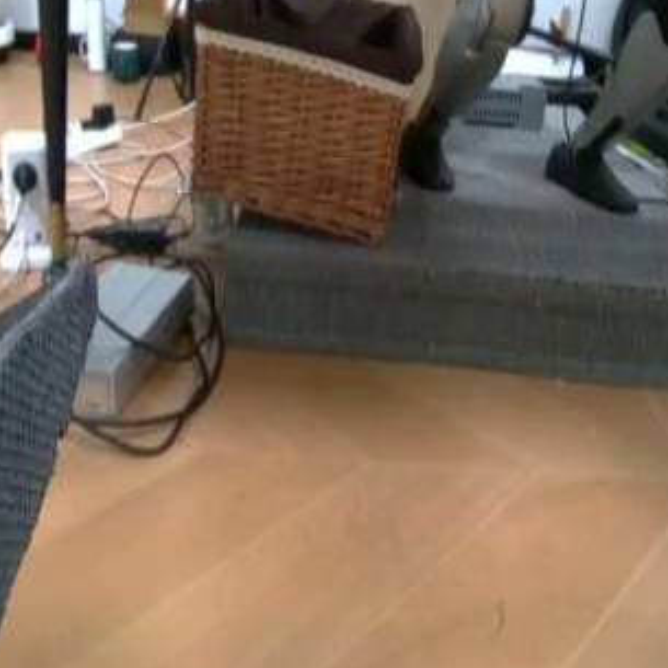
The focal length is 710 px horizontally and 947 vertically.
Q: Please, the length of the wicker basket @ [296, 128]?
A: About 28.8 centimetres
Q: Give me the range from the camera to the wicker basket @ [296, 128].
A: About 100.3 centimetres
